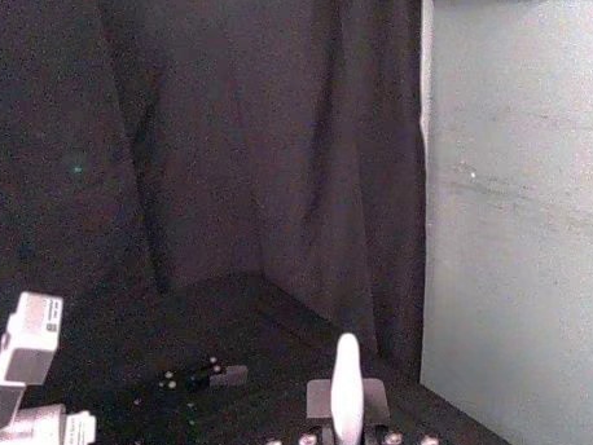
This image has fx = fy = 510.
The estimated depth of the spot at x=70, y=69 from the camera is 0.701 metres.
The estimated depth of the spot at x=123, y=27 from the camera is 0.720 metres.
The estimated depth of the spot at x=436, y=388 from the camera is 1.060 metres.
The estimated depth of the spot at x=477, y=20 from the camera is 0.779 metres.
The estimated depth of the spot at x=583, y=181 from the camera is 0.705 metres.
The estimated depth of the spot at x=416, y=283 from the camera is 0.982 metres.
